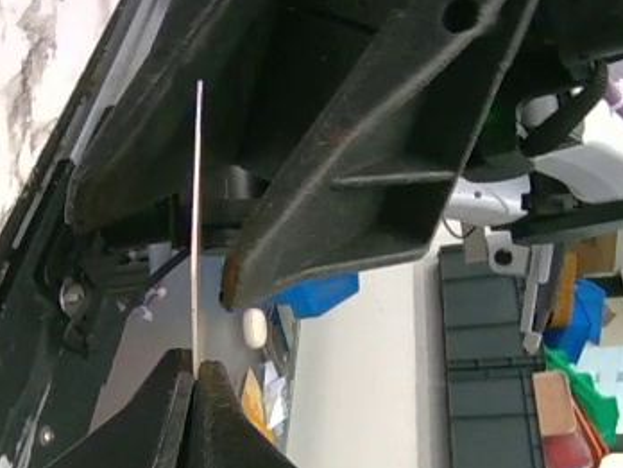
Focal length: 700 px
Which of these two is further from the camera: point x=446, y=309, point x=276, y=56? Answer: Point x=446, y=309.
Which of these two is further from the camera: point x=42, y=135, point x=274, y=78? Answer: Point x=42, y=135.
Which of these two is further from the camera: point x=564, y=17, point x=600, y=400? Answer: Point x=600, y=400.
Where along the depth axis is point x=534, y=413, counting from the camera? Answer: Roughly 255.8 cm.
